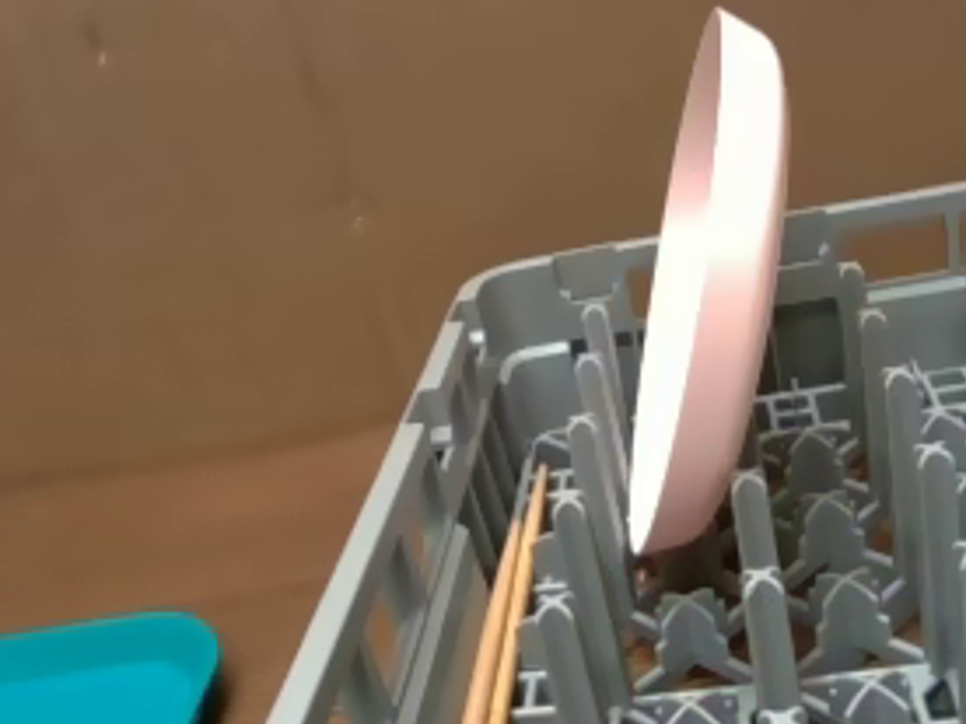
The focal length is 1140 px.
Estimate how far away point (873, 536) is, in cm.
44.1
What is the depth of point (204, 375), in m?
0.643
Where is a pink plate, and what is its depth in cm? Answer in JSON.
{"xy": [715, 229], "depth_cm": 30.2}
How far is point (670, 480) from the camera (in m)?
0.330
